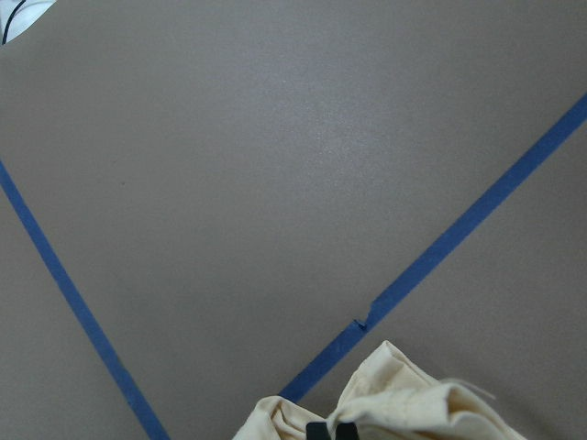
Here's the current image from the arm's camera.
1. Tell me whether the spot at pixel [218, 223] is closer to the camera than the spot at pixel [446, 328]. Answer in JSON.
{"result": false}
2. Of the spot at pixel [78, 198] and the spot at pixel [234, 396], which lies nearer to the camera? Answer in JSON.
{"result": "spot at pixel [234, 396]"}
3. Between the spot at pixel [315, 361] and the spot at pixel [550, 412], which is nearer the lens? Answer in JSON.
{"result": "spot at pixel [550, 412]"}
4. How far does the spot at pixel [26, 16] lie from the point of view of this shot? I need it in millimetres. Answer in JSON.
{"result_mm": 409}
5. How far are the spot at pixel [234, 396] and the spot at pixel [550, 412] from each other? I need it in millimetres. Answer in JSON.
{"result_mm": 162}
